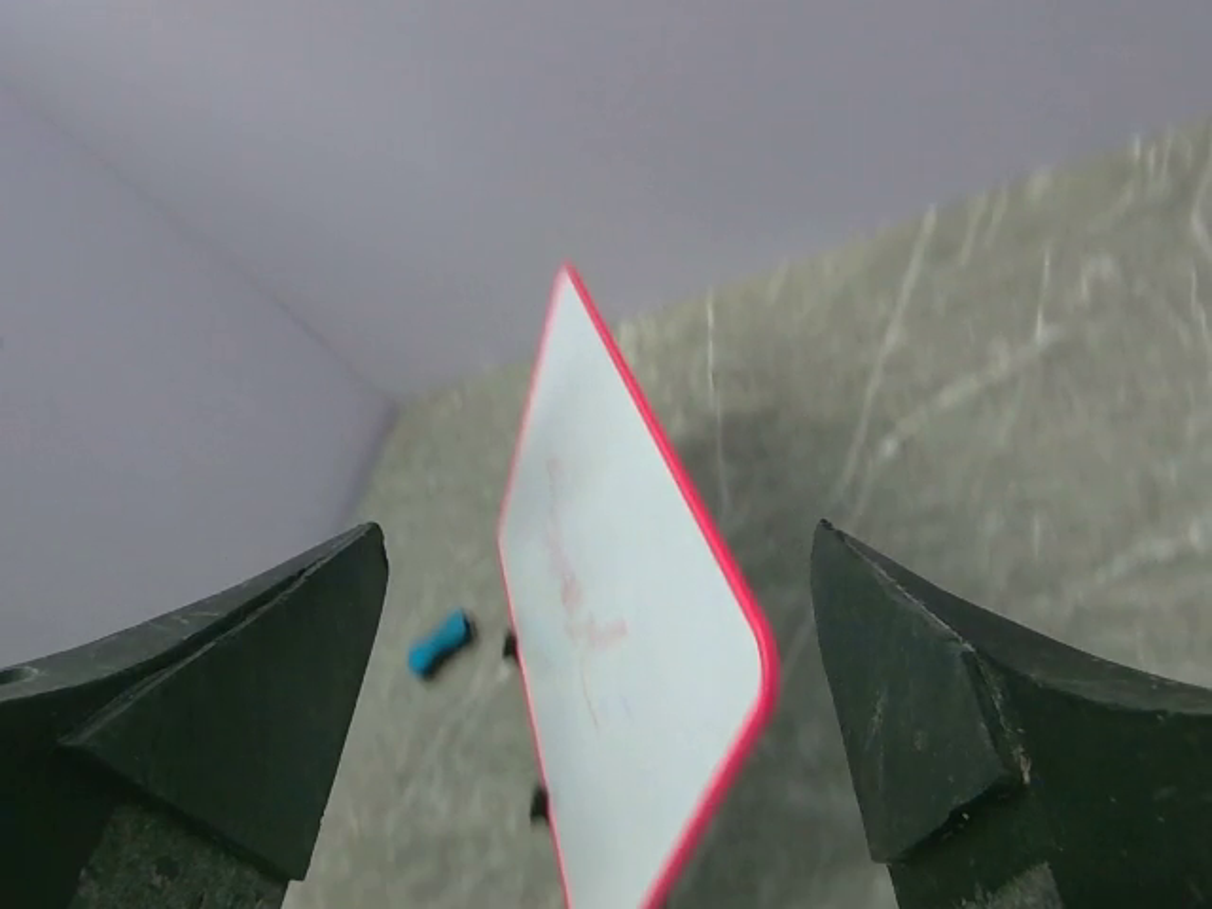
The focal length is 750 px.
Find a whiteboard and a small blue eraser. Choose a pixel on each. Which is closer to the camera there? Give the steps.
Whiteboard: at (646, 642), depth ≈ 39.2 cm
Small blue eraser: at (451, 635), depth ≈ 71.4 cm
Depths: 39.2 < 71.4
Closer: whiteboard
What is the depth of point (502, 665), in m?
0.676
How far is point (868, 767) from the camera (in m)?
0.115
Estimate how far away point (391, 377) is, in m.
1.114
